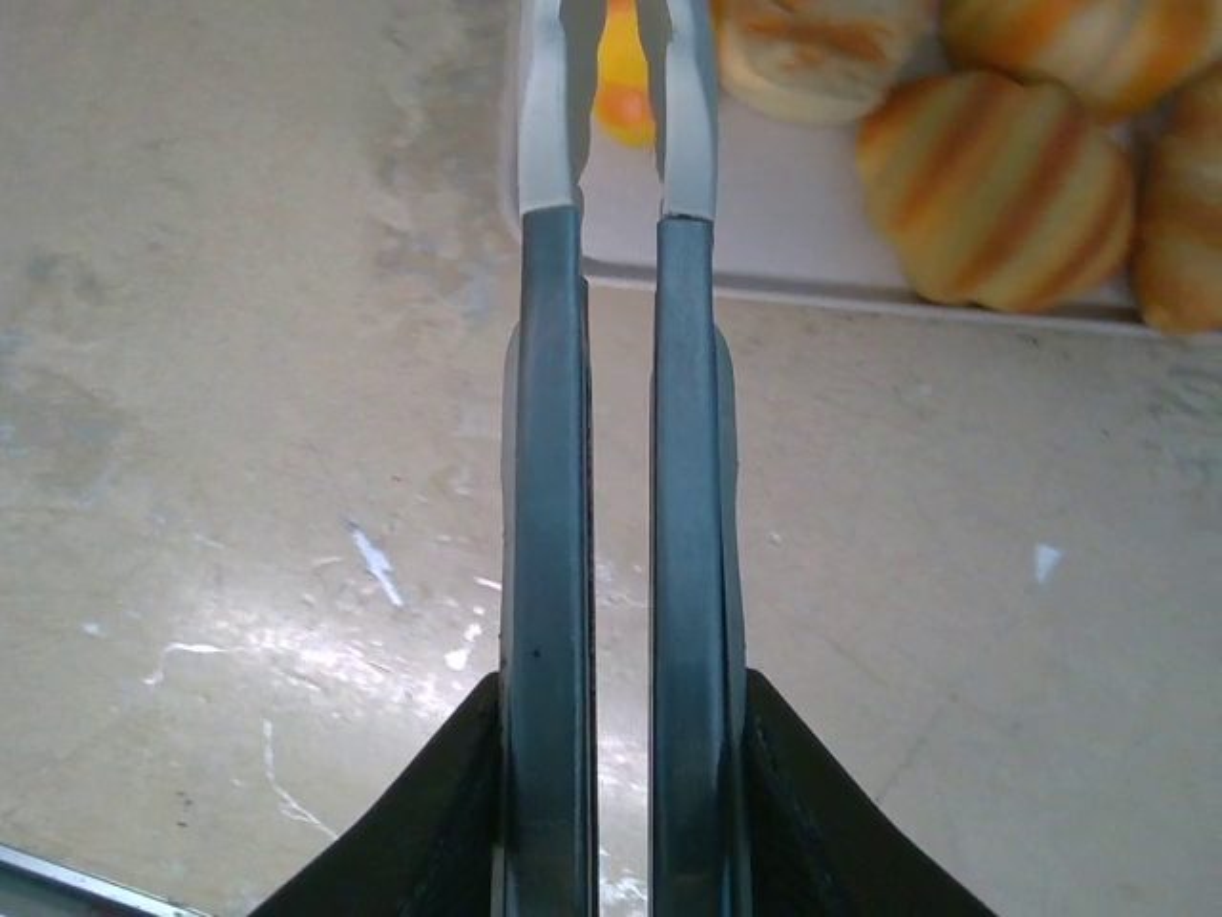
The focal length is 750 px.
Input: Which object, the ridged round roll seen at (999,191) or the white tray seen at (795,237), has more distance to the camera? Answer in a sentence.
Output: Of the ridged round roll seen at (999,191) and the white tray seen at (795,237), the one sitting further away is the white tray.
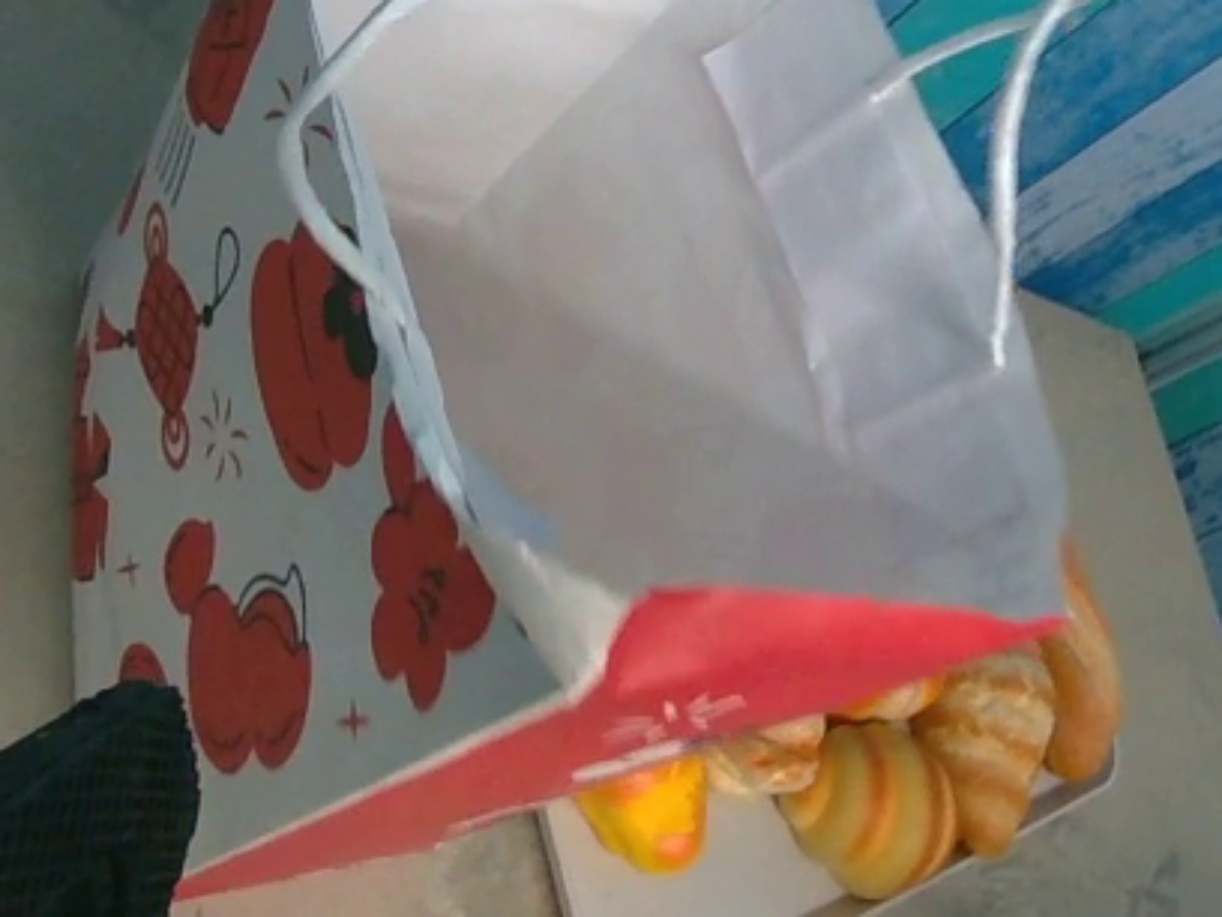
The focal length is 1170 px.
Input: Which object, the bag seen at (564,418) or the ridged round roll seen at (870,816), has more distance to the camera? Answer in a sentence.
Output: Of the bag seen at (564,418) and the ridged round roll seen at (870,816), the one sitting further away is the ridged round roll.
